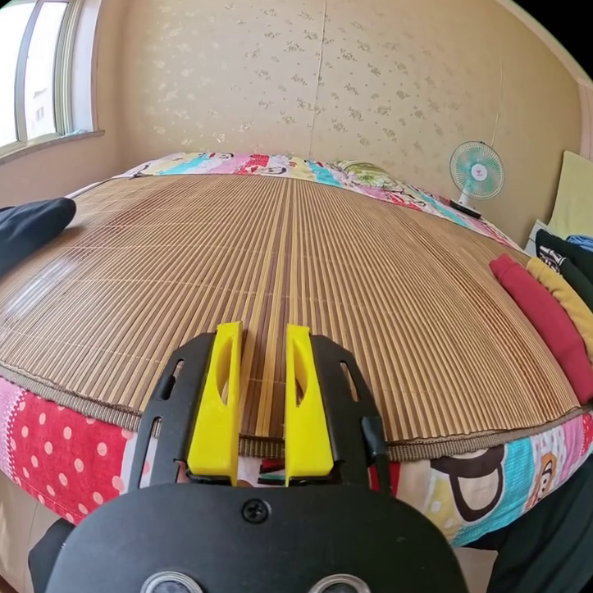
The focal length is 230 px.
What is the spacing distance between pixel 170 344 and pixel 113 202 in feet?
1.872

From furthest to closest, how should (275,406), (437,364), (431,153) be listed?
(431,153) → (437,364) → (275,406)

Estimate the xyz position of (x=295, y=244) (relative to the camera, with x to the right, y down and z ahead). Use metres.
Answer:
(0.000, -0.074, 0.324)

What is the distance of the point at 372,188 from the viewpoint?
105.8cm

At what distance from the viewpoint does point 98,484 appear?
0.070m

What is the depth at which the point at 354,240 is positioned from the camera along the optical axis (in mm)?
384

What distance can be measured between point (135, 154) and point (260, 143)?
94.0cm

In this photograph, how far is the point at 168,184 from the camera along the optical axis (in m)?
0.604

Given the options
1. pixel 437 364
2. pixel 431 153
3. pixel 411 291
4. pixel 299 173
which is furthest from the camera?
pixel 431 153

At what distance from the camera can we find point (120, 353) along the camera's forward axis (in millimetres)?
134

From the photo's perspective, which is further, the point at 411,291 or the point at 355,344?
the point at 411,291

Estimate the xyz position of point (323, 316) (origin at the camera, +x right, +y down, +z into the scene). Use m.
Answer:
(0.024, 0.017, 0.206)

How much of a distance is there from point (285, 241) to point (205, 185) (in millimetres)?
429

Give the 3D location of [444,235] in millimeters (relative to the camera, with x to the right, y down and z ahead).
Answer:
(442, -191, 610)

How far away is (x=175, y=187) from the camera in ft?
1.867

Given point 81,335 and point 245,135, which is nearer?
point 81,335

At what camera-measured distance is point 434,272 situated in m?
0.353

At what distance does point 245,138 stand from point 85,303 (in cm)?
158.6

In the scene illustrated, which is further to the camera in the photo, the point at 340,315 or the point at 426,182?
the point at 426,182

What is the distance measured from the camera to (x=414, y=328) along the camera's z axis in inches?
8.55

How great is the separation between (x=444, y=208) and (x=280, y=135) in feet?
3.520

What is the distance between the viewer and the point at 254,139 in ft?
4.416

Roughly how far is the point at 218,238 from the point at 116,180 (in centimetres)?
83.0
